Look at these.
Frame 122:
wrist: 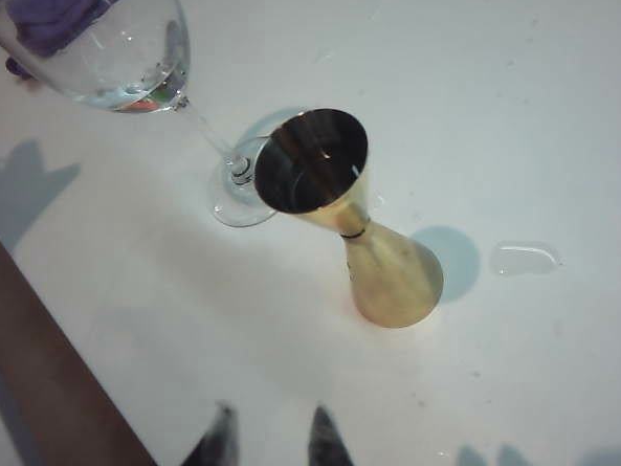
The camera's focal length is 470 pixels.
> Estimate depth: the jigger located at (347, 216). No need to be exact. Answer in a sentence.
The camera is 17 cm from the jigger located at (347, 216).
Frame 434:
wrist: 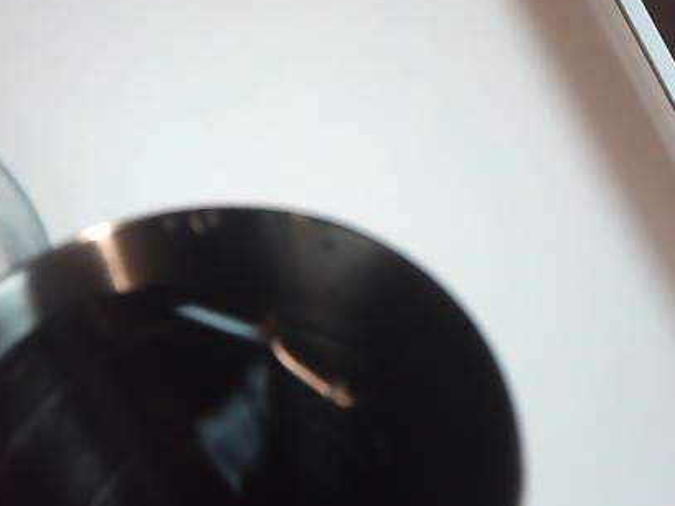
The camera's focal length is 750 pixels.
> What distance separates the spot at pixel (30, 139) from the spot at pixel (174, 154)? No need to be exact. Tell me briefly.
Looks like 6 cm.
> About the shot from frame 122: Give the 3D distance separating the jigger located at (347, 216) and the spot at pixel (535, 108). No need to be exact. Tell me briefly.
Estimated: 17 cm.
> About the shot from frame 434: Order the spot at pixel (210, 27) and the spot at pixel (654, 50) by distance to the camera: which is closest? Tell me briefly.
The spot at pixel (210, 27), I think.
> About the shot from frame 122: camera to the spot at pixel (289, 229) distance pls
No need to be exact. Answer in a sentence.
It's roughly 31 cm from the lens.
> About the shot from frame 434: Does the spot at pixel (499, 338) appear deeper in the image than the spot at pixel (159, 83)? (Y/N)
Y
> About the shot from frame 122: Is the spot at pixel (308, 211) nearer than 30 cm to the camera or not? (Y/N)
Y
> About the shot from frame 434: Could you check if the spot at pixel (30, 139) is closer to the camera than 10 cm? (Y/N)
N
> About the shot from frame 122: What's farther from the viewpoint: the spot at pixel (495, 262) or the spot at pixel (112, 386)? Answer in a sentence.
That would be the spot at pixel (112, 386).
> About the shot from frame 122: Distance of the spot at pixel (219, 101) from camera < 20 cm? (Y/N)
N
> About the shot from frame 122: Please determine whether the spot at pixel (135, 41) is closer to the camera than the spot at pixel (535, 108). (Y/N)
Y
